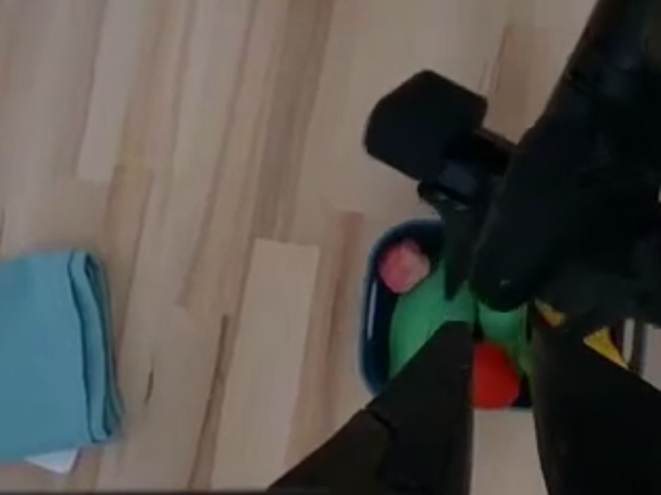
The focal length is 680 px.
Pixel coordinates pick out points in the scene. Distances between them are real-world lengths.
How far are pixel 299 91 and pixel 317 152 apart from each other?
4.1 cm

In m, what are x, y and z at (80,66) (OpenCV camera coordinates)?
(-0.157, -0.116, 0.462)

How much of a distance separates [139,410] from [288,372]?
9.5 centimetres

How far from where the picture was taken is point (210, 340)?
1.451 feet

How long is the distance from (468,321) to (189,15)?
265 mm

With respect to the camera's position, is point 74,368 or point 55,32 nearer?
point 74,368

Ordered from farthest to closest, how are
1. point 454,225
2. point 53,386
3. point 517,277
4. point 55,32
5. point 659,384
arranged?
point 55,32
point 53,386
point 659,384
point 454,225
point 517,277

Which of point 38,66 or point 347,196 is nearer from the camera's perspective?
point 347,196

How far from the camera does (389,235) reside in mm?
384

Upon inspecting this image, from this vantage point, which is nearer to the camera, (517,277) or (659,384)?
(517,277)

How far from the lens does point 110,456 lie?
44.7cm

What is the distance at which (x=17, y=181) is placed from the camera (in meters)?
0.463

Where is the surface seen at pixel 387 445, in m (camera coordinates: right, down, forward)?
(0.006, 0.019, 0.066)

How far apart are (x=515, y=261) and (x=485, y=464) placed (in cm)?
21.8

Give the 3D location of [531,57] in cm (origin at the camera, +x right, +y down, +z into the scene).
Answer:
(13.0, -12.3, 42.4)

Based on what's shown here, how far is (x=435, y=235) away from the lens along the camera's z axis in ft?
1.274

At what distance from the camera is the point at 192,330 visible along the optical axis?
1.457 ft

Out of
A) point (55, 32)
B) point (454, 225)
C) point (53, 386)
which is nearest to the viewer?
point (454, 225)

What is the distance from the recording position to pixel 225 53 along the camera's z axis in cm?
45.0

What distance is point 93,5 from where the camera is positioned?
463 mm

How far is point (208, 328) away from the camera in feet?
1.452

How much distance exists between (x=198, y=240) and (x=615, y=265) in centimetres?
28.5

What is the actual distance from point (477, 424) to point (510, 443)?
0.080 ft
